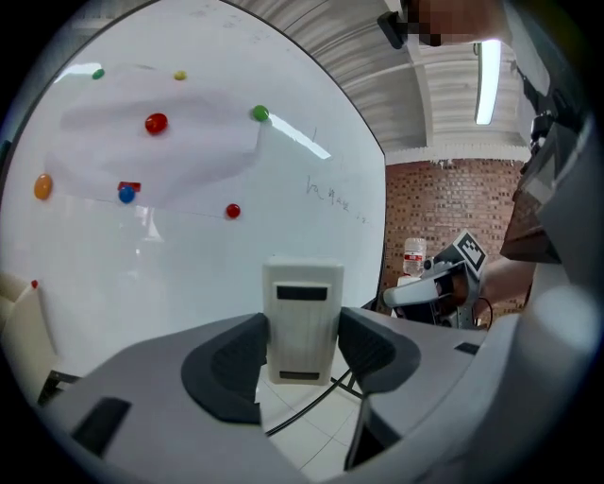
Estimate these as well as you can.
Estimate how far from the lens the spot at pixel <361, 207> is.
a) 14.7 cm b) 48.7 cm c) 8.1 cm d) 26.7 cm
b
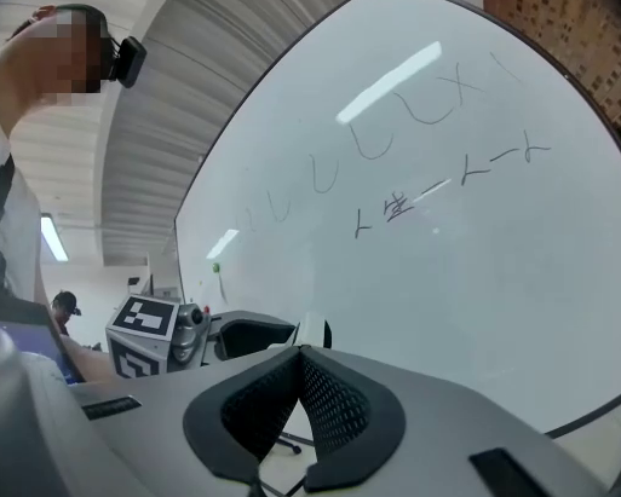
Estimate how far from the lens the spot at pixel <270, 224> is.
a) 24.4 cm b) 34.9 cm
b
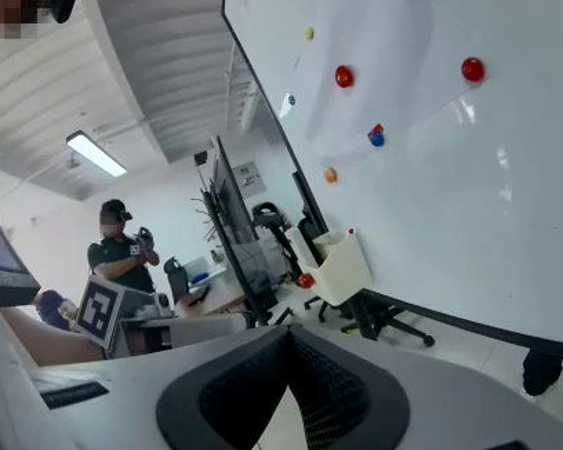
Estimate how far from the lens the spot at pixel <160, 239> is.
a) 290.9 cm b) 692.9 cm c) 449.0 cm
a
